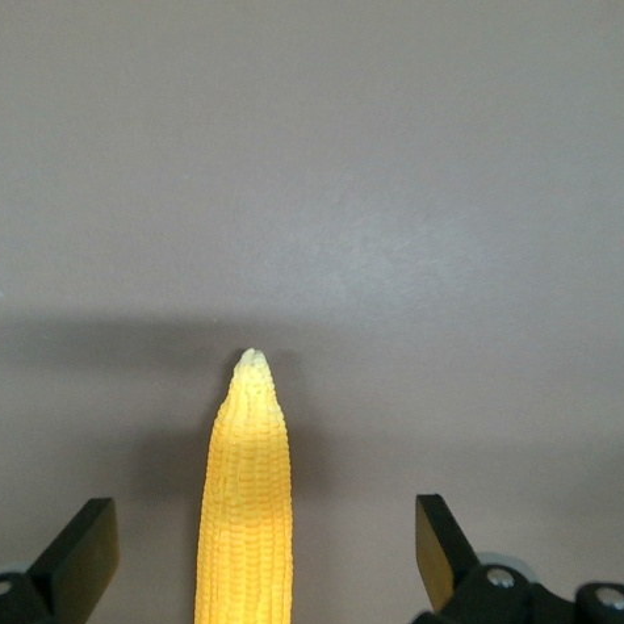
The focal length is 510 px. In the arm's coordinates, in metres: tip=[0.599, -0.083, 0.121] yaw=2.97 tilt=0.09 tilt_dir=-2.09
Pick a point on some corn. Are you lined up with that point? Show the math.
Corn: at (243, 564)
Spot straight below the gripper: (272, 439)
Error right in the image ~ -0.014 m
Error up in the image ~ -0.056 m
Image right, in the arm's axes = (cos(yaw), sin(yaw)) = (cos(2.97), sin(2.97)) = (-0.985, 0.171)
Image up, in the arm's axes = (-sin(yaw), cos(yaw)) = (-0.171, -0.985)
Move = error right * image right + error up * image up = -0.014 * (-0.985, 0.171) + (-0.056) * (-0.171, -0.985) = (0.023, 0.053) m
New position = tip + move = (0.599, -0.083) + (0.023, 0.053) = (0.622, -0.030) m
Length of the move = sqrt(0.023**2 + 0.053**2) = 0.058 m
Lined up (within 0.02 m)? 0.058 >= 0.02, so no
